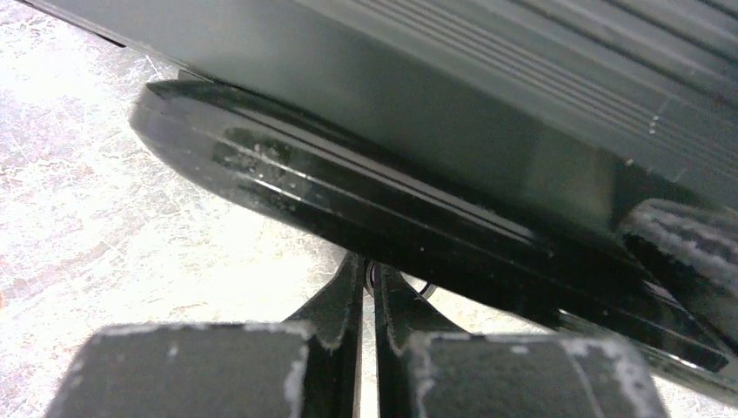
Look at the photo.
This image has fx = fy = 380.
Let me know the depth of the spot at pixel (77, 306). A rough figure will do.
15 cm
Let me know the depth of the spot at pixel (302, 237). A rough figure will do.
15 cm
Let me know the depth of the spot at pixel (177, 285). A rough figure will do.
15 cm
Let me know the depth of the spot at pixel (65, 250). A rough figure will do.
15 cm
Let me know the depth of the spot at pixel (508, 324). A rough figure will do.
16 cm
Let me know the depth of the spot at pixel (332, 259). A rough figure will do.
15 cm
